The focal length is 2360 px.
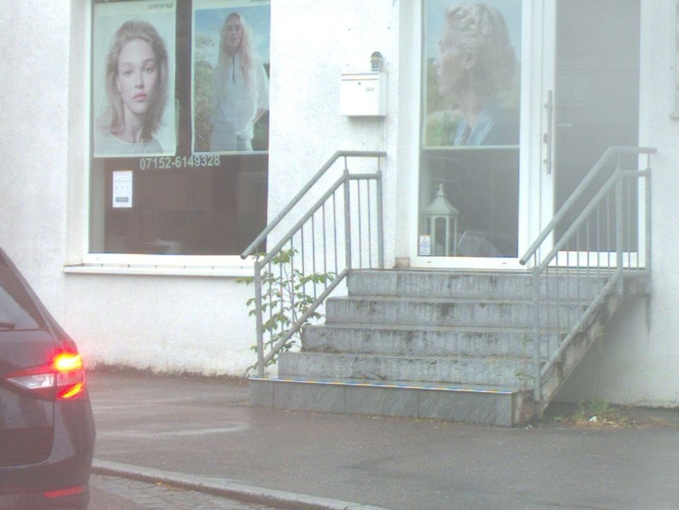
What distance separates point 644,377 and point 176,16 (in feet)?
17.3

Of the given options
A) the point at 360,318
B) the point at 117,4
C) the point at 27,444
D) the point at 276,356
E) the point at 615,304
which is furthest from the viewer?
the point at 117,4

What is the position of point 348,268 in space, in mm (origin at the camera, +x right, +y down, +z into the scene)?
(71, 104, 17973)

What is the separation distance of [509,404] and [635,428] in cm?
85

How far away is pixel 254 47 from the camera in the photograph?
61.9ft

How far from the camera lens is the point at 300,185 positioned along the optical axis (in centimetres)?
1830

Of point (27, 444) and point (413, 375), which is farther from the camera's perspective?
point (413, 375)

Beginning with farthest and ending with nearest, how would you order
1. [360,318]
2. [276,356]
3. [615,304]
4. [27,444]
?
[276,356] > [360,318] > [615,304] > [27,444]

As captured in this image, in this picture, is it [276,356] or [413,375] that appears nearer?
[413,375]

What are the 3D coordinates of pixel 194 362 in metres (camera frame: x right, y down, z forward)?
(-1.16, 0.85, 18.91)

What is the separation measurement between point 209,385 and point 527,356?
3.74 metres

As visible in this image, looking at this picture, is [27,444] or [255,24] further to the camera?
[255,24]

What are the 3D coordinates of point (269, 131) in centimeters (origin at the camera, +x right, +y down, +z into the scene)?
(-55, -97, 1875)

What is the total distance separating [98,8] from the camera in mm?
19733

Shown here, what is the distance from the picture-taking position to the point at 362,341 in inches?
650

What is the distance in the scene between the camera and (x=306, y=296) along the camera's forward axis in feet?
59.6

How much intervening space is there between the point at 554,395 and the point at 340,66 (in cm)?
399

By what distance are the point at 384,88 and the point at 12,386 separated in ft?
31.4

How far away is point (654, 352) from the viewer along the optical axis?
16.4m

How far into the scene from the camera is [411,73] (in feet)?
58.1

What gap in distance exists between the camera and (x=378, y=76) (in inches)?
699

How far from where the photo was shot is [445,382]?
1579 centimetres

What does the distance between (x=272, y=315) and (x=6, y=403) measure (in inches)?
338
